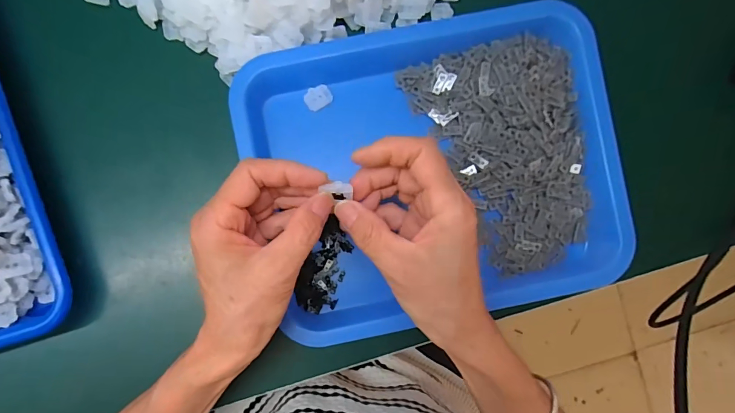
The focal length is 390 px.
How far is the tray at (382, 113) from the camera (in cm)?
31.6
